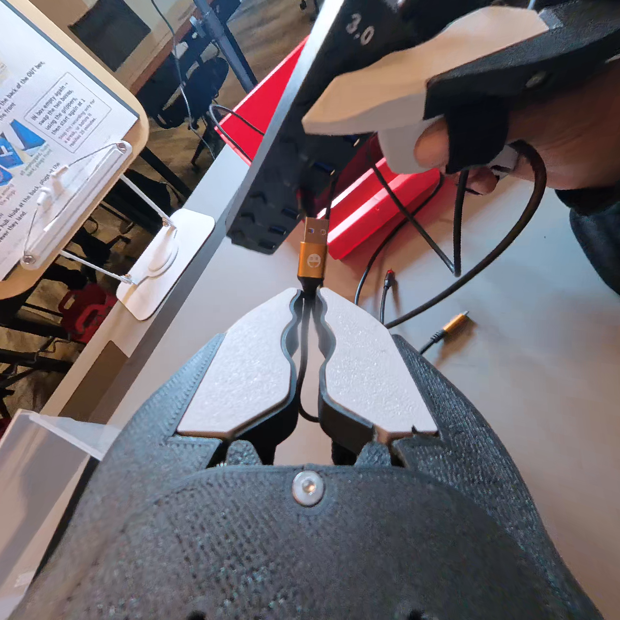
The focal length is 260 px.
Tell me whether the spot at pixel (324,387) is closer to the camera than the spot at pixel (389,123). Yes
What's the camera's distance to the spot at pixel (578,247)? 215 mm
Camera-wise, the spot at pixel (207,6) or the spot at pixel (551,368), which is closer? The spot at pixel (551,368)
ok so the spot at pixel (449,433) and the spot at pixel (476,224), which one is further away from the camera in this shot The spot at pixel (476,224)
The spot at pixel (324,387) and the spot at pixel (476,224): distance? 270 mm
